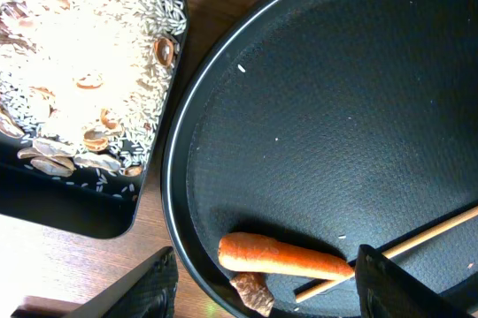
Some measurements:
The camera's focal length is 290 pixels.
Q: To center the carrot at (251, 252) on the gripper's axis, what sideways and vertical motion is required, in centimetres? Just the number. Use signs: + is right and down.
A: [-1.4, 10.6]
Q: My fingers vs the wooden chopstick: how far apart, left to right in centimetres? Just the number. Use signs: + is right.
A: 16.2
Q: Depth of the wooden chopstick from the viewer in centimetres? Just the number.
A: 27.8
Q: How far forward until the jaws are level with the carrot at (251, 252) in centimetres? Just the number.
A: 11.4
